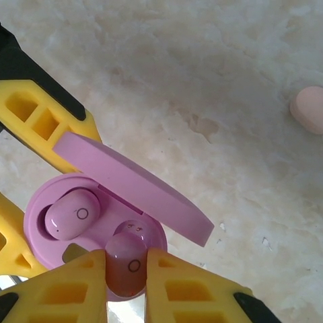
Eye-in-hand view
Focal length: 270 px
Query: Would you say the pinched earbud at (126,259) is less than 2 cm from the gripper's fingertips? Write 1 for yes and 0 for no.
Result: 1
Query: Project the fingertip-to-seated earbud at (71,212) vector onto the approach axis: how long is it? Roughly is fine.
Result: Approx. 1 cm.
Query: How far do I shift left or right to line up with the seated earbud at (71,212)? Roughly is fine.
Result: For the seated earbud at (71,212): 2 cm left.
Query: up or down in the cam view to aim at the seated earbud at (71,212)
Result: Move the hand up.
